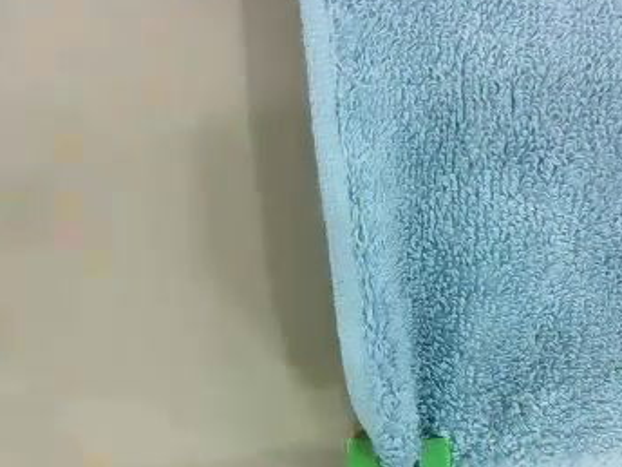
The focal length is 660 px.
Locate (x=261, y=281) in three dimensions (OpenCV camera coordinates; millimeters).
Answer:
(-11, 10, 143)

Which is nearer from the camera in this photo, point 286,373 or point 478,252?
point 478,252

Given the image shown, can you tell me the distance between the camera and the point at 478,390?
136 mm

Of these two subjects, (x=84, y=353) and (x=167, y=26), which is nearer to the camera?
(x=167, y=26)

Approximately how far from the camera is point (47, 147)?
0.137 m

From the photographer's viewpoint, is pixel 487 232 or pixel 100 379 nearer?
pixel 487 232

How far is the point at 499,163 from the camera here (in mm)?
123

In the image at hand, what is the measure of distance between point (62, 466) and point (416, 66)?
0.436 ft

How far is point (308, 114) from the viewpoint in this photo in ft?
0.435

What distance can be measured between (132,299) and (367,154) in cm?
6.3

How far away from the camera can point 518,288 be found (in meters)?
0.129

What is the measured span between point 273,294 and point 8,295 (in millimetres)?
65

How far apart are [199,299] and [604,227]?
3.49 inches

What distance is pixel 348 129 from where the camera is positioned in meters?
0.123

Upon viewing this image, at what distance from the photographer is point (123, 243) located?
0.467 feet

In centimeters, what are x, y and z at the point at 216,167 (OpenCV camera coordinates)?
(-2.0, -1.4, 13.7)

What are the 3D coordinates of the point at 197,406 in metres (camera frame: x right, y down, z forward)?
(-0.028, 0.041, 0.153)

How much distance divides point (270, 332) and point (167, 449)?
43 mm

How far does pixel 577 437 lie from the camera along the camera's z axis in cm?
13.9

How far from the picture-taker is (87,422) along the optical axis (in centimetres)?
15.6

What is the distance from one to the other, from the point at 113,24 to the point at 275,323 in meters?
0.074
